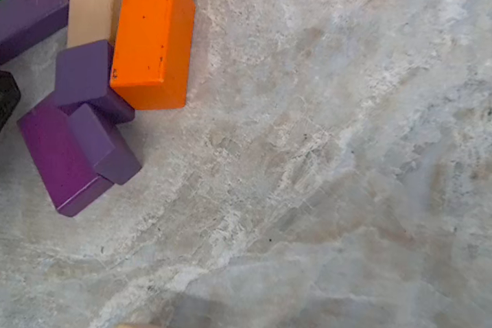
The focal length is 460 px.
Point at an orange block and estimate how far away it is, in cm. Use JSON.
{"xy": [154, 33], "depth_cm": 24.7}
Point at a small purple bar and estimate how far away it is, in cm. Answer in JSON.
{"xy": [109, 154], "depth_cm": 24.0}
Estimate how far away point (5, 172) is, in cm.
29.1
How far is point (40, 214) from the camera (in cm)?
27.6
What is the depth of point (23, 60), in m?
0.31
